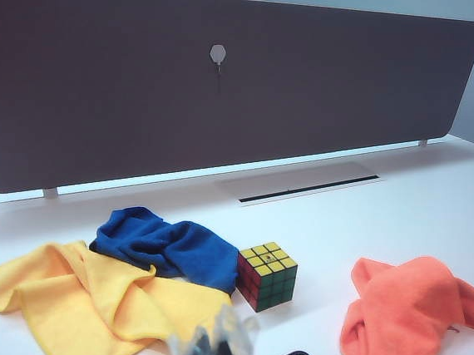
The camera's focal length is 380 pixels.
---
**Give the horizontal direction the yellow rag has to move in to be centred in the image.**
right

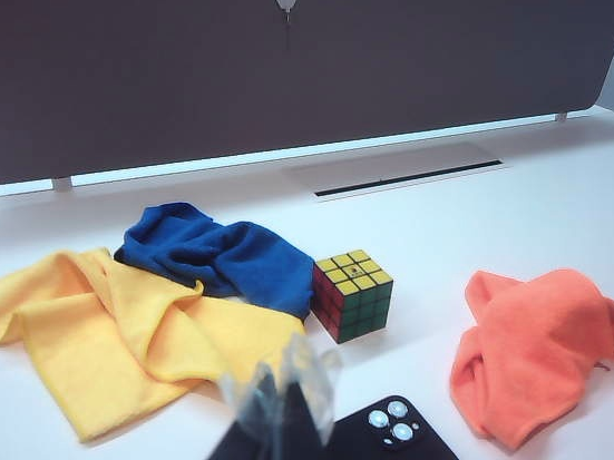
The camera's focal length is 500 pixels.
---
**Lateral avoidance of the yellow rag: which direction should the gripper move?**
right

